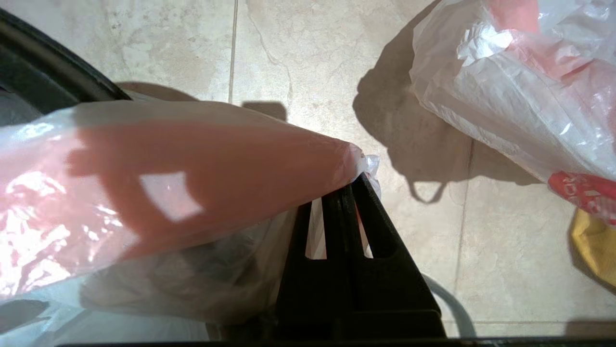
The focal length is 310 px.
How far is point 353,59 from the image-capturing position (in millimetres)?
347

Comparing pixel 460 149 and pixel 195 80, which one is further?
pixel 460 149

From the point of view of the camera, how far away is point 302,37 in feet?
1.100

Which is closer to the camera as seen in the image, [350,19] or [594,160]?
[594,160]

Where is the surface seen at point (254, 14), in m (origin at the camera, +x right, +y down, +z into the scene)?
(-0.056, -0.168, 0.324)

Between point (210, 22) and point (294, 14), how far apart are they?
0.291 ft

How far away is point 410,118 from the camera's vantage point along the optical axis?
36.6cm

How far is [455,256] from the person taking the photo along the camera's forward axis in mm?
396

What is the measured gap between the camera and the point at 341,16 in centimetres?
33.9

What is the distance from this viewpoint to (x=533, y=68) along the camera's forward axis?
0.130 metres

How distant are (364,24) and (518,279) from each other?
386 millimetres

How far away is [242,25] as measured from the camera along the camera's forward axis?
12.73 inches

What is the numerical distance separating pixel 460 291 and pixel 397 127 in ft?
0.759

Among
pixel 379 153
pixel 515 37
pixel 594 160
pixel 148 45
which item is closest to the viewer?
pixel 594 160

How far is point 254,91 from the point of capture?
33.5 cm

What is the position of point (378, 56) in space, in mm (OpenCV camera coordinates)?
(79, -134, 351)

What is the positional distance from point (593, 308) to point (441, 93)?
0.495 m

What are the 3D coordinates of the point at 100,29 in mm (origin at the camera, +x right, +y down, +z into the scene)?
(-204, -143, 303)

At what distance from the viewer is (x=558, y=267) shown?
42.1 centimetres

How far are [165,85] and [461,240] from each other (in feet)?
1.295

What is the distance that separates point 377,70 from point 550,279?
1.222ft

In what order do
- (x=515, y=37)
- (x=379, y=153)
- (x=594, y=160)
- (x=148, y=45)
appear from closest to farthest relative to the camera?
1. (x=594, y=160)
2. (x=515, y=37)
3. (x=148, y=45)
4. (x=379, y=153)
